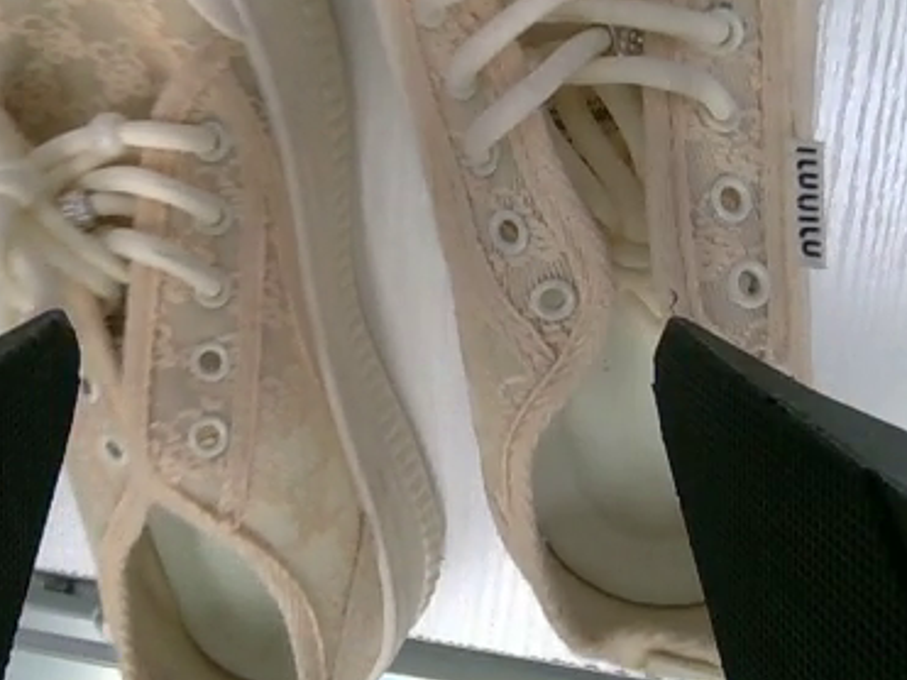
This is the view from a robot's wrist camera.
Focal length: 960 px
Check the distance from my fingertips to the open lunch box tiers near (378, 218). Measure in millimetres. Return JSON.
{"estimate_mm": null}
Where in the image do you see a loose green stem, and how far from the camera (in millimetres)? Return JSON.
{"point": null, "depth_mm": null}
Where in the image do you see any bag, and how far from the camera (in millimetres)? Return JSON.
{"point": null, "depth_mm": null}
Where in the image can you see any cream shoes? Return JSON.
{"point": [573, 81]}
